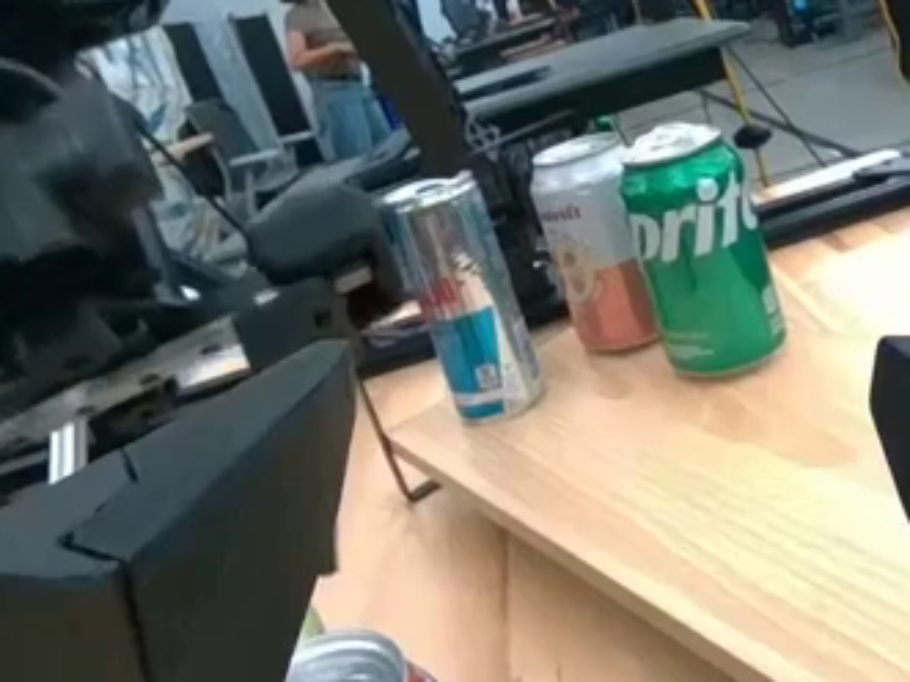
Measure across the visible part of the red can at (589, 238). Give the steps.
Actual size ≈ 12.8 cm
Edges: (571, 141), (611, 349)
Size in the image = sqrt((611 - 571)^2 + (349 - 141)^2) = 212 px
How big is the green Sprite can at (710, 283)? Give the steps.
Actual size ≈ 13.5 cm
Edges: (667, 124), (735, 373)
Size in the image = sqrt((735 - 667)^2 + (373 - 124)^2) = 258 px
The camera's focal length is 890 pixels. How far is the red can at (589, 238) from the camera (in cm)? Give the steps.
Distance = focal length * actual size / size in the image = 890 * 12.8 / 212 = 53.7 cm
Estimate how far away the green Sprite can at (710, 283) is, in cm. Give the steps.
Distance = focal length * actual size / size in the image = 890 * 13.5 / 258 = 46.6 cm
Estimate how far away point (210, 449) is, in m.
0.075
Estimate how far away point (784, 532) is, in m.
0.340
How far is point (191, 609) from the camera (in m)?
0.067
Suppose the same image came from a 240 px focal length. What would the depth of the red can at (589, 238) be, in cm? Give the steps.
Distance = focal length * actual size / size in the image = 240 * 12.8 / 212 = 14.5 cm
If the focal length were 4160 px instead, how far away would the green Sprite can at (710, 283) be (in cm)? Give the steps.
Distance = focal length * actual size / size in the image = 4160 * 13.5 / 258 = 217.7 cm
